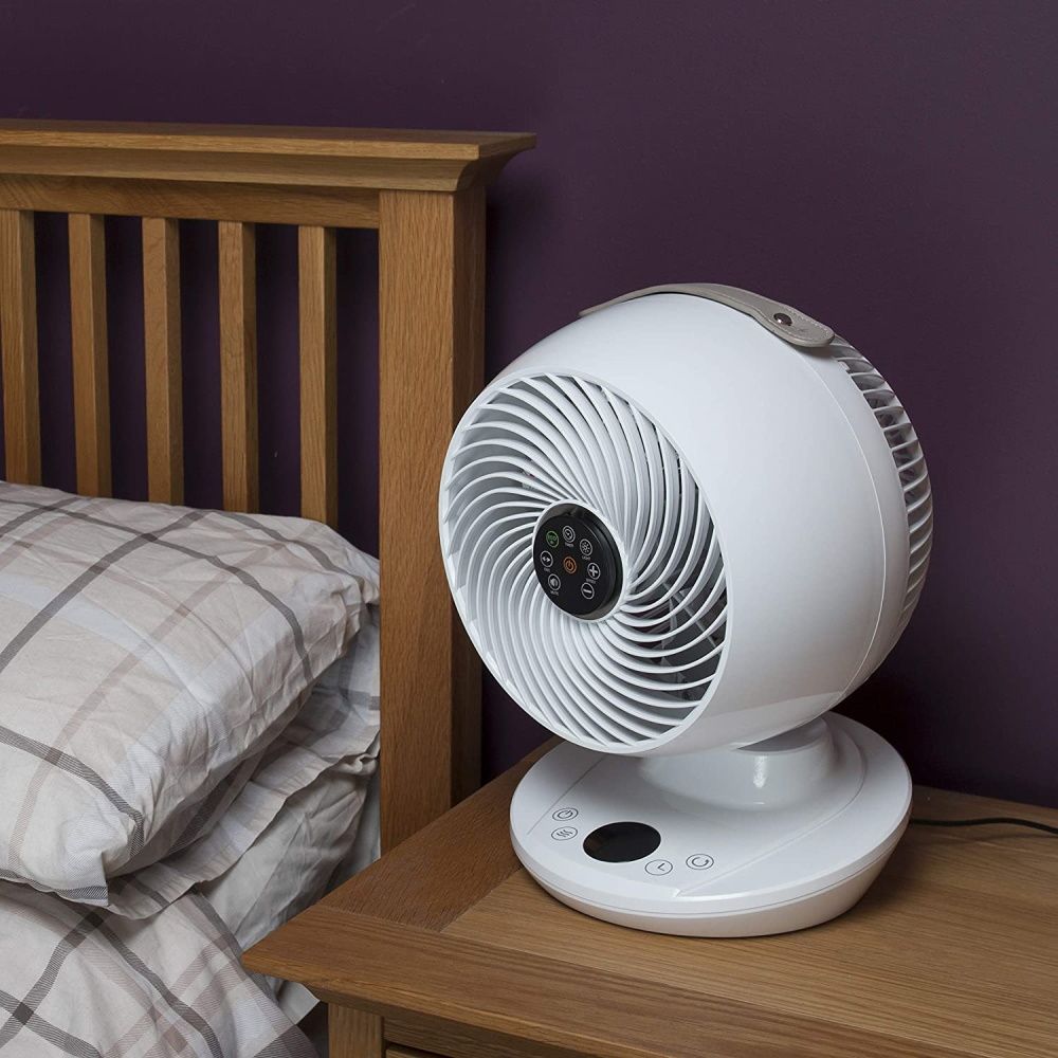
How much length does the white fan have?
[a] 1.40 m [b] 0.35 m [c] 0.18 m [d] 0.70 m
b
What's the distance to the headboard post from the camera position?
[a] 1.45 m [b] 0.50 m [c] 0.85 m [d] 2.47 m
a
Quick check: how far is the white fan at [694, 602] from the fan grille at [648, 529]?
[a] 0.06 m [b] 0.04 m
a
